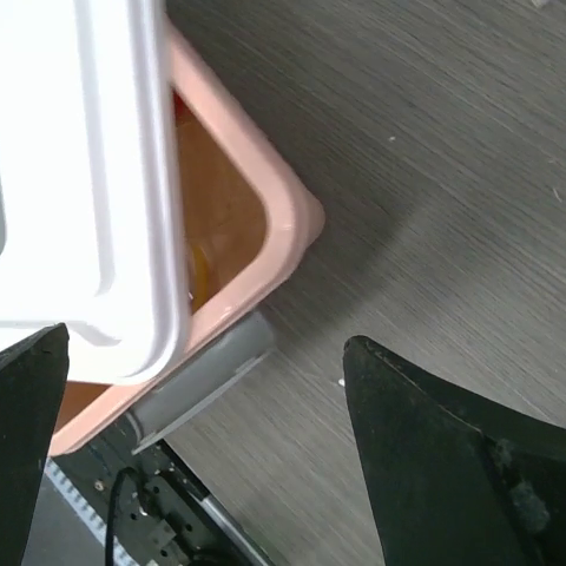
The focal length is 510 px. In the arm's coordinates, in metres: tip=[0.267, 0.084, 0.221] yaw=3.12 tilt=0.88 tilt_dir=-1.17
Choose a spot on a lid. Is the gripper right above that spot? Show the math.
Lid: pixel (11, 89)
Going straight down, the gripper lands at: (352, 280)
Offset right in the image ≈ -0.137 m
Offset up in the image ≈ 0.101 m
Image right, in the arm's axes = (cos(yaw), sin(yaw)) = (cos(3.12), sin(3.12)) = (-1.000, 0.022)
Image up, in the arm's axes = (-sin(yaw), cos(yaw)) = (-0.022, -1.000)
Move = offset right × image right + offset up × image up = -0.137 × (-1.000, 0.022) + 0.101 × (-0.022, -1.000) = (0.135, -0.104) m
New position = tip + move = (0.267, 0.084) + (0.135, -0.104) = (0.402, -0.020) m
Distance to move = √(0.135² + (-0.104)²) = 0.170 m
Lined up (within 0.02 m)? 0.170 ≥ 0.02, so no
